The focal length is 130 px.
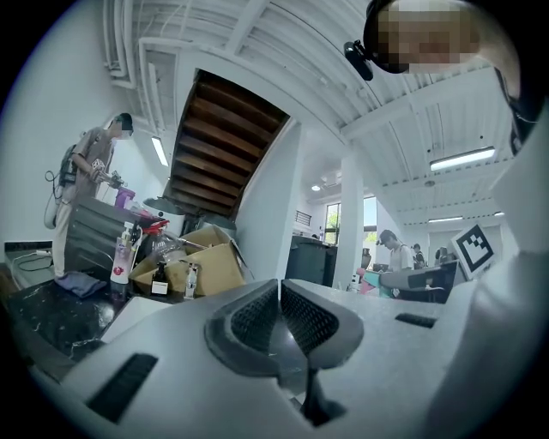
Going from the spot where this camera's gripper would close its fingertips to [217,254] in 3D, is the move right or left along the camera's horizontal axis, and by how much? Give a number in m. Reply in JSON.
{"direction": "left", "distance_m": 0.282}

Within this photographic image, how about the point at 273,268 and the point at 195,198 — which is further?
the point at 195,198

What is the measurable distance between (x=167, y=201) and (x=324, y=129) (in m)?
1.977

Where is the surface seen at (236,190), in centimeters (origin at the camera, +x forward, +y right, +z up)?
(219.3, -70.0, 47.8)

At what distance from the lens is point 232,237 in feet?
5.265

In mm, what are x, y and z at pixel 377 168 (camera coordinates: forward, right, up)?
(2026, 1957, 954)

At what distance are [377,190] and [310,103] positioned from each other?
2232 mm

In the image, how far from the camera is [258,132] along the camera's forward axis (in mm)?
1528

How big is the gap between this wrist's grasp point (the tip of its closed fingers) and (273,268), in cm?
98.7

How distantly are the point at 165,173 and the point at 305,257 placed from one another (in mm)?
4327

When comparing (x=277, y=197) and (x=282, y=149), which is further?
(x=282, y=149)

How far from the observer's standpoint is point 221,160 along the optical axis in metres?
1.711

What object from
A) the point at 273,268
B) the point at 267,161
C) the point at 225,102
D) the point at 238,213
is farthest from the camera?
the point at 238,213

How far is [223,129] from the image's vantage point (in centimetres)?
147.1

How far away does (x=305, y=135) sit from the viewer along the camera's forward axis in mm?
1375

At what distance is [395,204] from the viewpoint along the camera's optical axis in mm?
3031

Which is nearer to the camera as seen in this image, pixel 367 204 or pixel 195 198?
pixel 195 198

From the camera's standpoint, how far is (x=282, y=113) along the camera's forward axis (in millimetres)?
1410

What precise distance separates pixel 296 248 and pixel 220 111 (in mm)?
1826

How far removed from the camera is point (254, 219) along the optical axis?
171.3cm

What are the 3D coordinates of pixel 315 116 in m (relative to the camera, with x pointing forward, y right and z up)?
(1.206, 0.440, 1.151)

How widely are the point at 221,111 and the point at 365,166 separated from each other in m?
2.447

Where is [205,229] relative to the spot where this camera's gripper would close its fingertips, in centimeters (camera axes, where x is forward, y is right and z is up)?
(84.3, -57.1, -3.8)

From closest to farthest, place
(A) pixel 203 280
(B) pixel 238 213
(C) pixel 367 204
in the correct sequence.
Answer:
(A) pixel 203 280
(B) pixel 238 213
(C) pixel 367 204

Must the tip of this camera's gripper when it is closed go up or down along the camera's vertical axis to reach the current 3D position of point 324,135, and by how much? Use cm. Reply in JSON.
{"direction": "up", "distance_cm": 111.2}

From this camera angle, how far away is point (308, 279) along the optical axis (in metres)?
1.218

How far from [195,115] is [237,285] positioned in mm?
1967
